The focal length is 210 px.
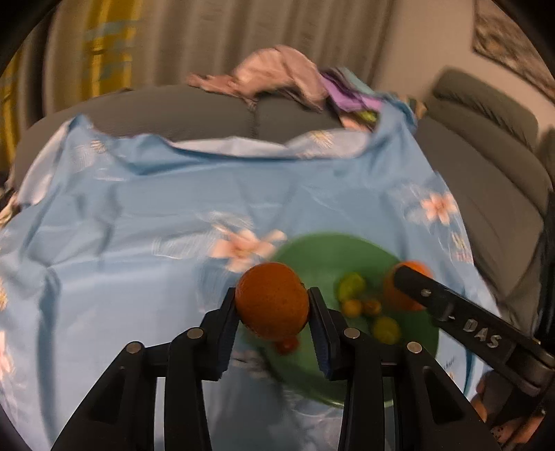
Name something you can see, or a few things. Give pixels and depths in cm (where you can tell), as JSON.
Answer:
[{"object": "grey sofa", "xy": [486, 194]}, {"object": "darker orange", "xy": [272, 302], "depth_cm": 9.8}]

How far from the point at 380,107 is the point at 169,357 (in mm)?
696

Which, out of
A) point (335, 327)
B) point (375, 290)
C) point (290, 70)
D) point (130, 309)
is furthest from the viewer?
point (290, 70)

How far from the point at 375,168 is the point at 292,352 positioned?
1.841 feet

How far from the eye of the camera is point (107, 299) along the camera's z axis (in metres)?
0.205

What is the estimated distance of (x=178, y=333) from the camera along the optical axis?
206mm

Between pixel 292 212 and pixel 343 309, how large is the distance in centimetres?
19.6

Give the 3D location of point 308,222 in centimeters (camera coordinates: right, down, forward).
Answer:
(5.8, -2.7, 38.4)

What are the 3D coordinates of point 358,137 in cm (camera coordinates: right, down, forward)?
(23.2, -28.2, 52.5)

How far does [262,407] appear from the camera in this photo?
0.163 metres

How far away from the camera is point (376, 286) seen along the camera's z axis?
10.54 inches

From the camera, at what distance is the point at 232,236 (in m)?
0.289

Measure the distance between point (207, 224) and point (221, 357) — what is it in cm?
28.6

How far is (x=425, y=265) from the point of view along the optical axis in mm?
377

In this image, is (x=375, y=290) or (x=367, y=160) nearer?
(x=375, y=290)

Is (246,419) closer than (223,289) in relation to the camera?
Yes

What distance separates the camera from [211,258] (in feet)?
0.848

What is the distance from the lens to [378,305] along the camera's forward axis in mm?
253
